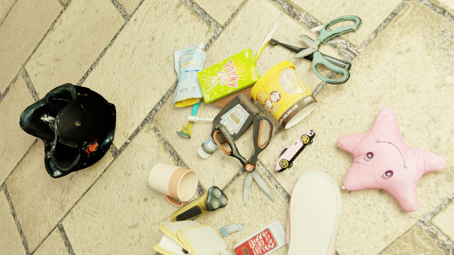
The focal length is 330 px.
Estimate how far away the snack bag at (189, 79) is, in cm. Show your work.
Edge pixels: (190, 45), (189, 105)
True span across the line of sight ~ 16.7 cm
Apparent span = sqrt((190 - 189)**2 + (105 - 45)**2) = 60 px
Depth = focal length * true span / apparent span = 330 * 16.7 / 60 = 91.8 cm
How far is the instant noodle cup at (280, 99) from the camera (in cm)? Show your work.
Edge pixels: (264, 73), (307, 115)
True span across the line of sight ~ 13.7 cm
Apparent span = sqrt((307 - 264)**2 + (115 - 73)**2) = 60 px
Depth = focal length * true span / apparent span = 330 * 13.7 / 60 = 75.3 cm
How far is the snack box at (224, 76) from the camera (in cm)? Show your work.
Edge pixels: (200, 88), (256, 64)
True span across the line of sight ~ 15.2 cm
Apparent span = sqrt((256 - 200)**2 + (88 - 64)**2) = 61 px
Depth = focal length * true span / apparent span = 330 * 15.2 / 61 = 82.2 cm
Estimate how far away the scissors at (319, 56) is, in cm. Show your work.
Edge pixels: (345, 15), (330, 84)
True span across the line of sight ~ 15.7 cm
Apparent span = sqrt((345 - 330)**2 + (84 - 15)**2) = 71 px
Depth = focal length * true span / apparent span = 330 * 15.7 / 71 = 73.0 cm
